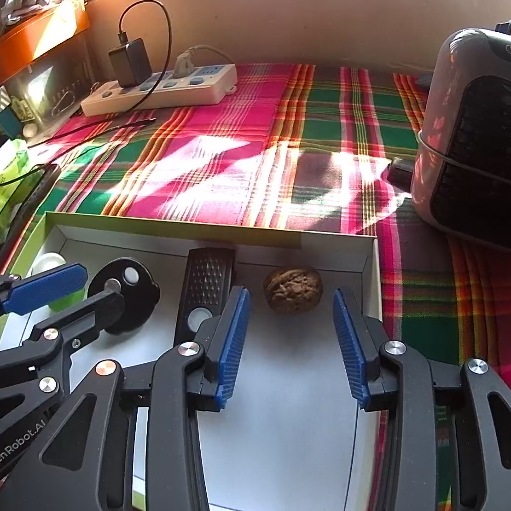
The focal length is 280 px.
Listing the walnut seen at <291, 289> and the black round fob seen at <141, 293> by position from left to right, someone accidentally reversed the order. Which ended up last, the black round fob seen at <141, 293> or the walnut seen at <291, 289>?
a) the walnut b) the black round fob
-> b
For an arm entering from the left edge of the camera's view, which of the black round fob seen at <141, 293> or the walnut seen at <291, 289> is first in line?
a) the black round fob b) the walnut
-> a
